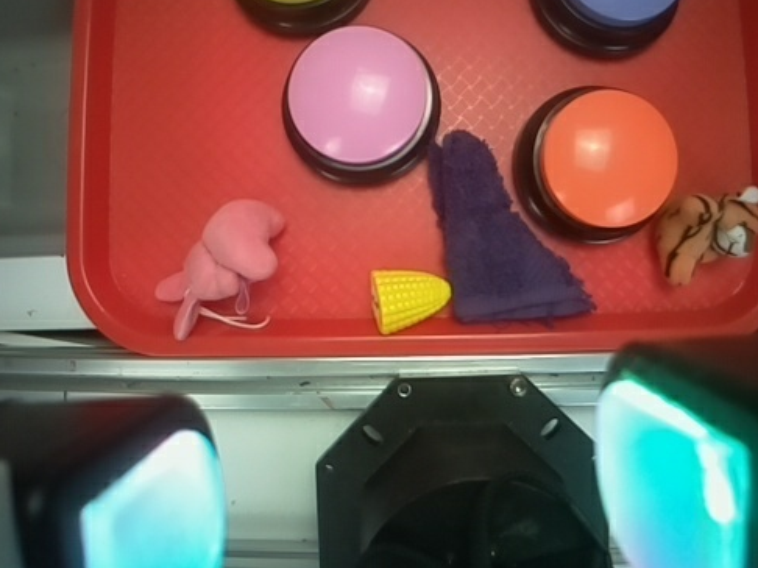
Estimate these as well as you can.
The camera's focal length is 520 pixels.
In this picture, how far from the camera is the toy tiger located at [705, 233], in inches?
Around 10.8 inches.
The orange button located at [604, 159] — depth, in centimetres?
Close to 25.9 centimetres.
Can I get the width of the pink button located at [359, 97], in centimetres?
About 8.1 centimetres across.
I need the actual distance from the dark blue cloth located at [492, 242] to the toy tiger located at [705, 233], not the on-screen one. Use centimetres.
roughly 11.6 centimetres
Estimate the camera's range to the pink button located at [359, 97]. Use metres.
That's 0.265 metres.
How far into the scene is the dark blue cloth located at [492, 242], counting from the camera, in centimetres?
28.4 centimetres, roughly.
